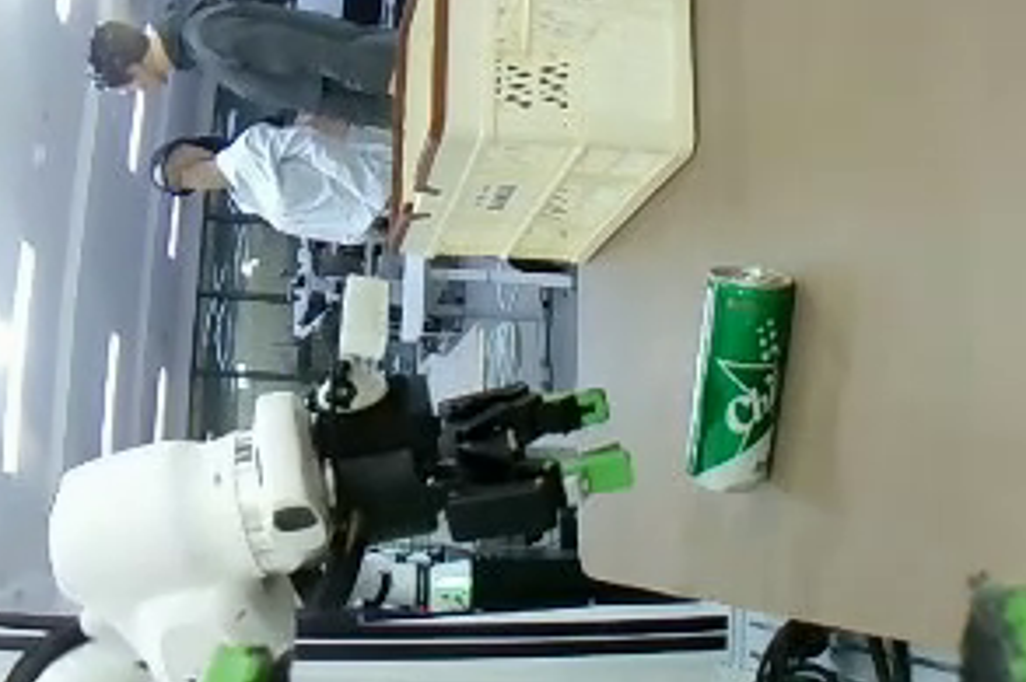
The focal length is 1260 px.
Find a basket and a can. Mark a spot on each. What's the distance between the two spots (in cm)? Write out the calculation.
Basket: pixel (562, 57), depth: about 94.1 cm
Can: pixel (740, 379), depth: about 77.4 cm
Difference in the image plane: about 26.2 cm
Depth difference = 94.1 - 77.4 = 16.7 cm
Distance = sqrt(difference in the image plane^2 + depth difference^2) = sqrt(26.2^2 + 16.7^2) = 31.1 cm
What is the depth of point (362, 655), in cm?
170.1
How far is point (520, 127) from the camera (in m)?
0.92
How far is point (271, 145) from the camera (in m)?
4.09
